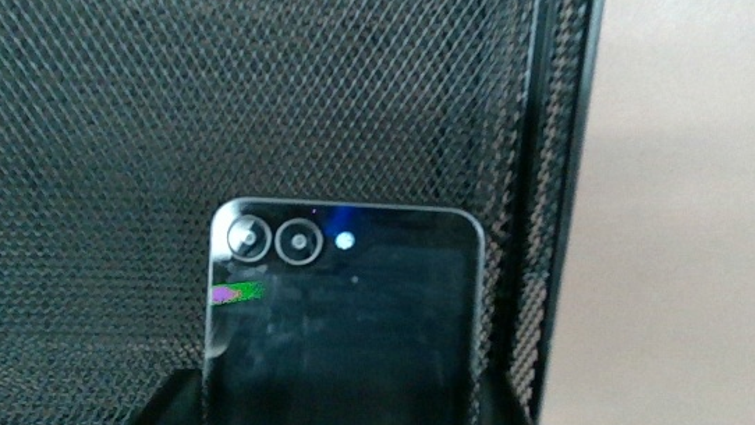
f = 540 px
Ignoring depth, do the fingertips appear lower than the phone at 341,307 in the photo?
yes

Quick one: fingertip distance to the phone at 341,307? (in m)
approximately 0.039 m

